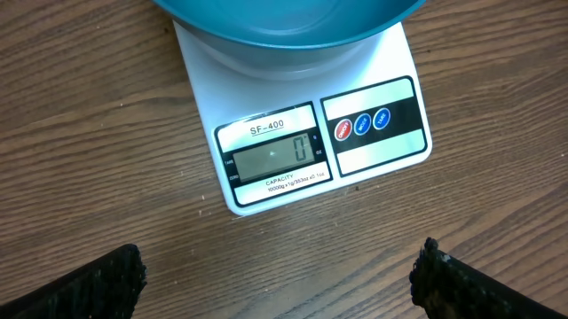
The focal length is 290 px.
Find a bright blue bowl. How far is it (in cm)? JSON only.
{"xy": [296, 25], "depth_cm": 19.3}
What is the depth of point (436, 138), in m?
0.224
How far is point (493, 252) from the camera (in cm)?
22.3
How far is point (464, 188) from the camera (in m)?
0.224
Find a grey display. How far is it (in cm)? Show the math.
Location: (287, 153)
Edges: (237, 167), (310, 147)
Apparent span = sqrt((310 - 237)**2 + (167 - 147)**2) = 76 px
True span ~ 5.1 cm
Depth = focal length * true span / apparent span = 290 * 5.1 / 76 = 19.5 cm
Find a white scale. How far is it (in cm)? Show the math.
Location: (308, 134)
Edges: (202, 122), (412, 63)
Apparent span = sqrt((412 - 202)**2 + (122 - 63)**2) = 218 px
True span ~ 15.1 cm
Depth = focal length * true span / apparent span = 290 * 15.1 / 218 = 20.1 cm
